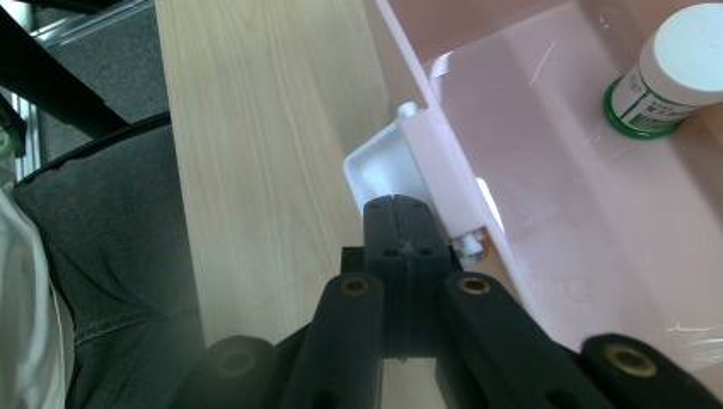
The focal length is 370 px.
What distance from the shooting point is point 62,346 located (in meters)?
0.30

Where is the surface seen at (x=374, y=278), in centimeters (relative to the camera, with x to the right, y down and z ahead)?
(0.3, 1.5, 7.6)

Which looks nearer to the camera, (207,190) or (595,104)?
(595,104)

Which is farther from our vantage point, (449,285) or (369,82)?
(369,82)

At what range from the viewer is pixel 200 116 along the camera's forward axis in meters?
0.26

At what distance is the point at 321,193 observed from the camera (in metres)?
0.23

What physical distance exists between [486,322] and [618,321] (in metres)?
0.17

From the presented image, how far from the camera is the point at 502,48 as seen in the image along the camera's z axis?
0.23 meters

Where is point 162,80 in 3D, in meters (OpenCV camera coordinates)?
(-0.594, -0.370, 1.106)

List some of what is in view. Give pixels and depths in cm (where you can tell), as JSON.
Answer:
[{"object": "bottle", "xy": [674, 72], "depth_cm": 15.2}, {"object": "latch", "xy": [410, 162]}]

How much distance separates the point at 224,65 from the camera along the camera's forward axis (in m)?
0.26

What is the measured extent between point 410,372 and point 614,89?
0.19 meters

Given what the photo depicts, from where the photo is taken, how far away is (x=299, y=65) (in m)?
0.25

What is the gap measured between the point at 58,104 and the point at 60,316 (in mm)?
293

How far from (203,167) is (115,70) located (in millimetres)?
1205

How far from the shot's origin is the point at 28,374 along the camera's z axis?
0.28m

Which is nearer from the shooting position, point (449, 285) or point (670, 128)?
point (449, 285)

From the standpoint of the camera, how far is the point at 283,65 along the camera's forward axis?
0.833 feet
